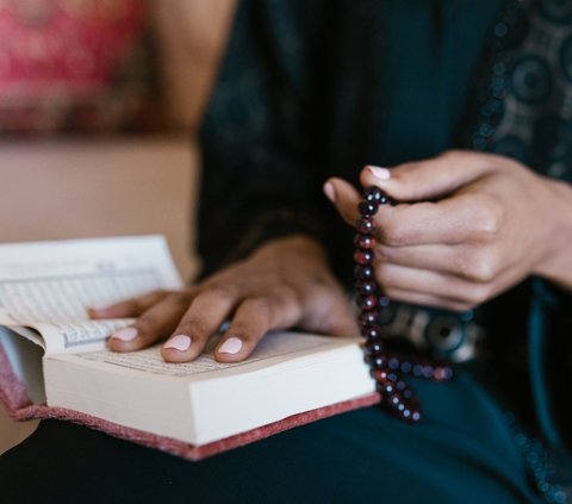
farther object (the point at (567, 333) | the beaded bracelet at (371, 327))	point at (567, 333)
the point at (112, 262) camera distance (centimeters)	67.6
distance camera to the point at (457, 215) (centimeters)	57.2
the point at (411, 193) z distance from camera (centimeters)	58.3
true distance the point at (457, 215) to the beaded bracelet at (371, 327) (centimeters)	7.7
